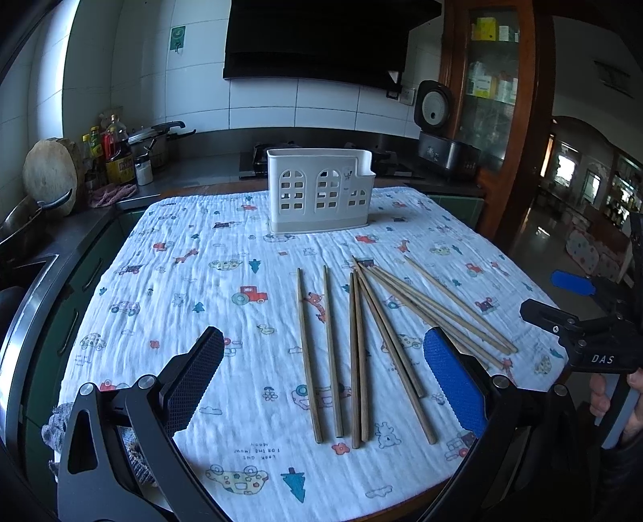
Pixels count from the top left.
Can you tell how far the surface at x=483, y=185 is from the camera in m?
Roughly 1.046 m.

From the camera's viewpoint, is the surface at x=282, y=136 closer in than the surface at x=428, y=217? (Y/N)
N.

Between the surface at x=230, y=335 and the surface at x=390, y=84, which is nearer the lens?
The surface at x=230, y=335.

I want to know how far the surface at x=428, y=217 is from the surface at x=483, y=185. (Unit: m)
Roughly 0.782 m.

What's the distance from my viewpoint to the surface at x=261, y=115 in m?
Roughly 1.037 m.

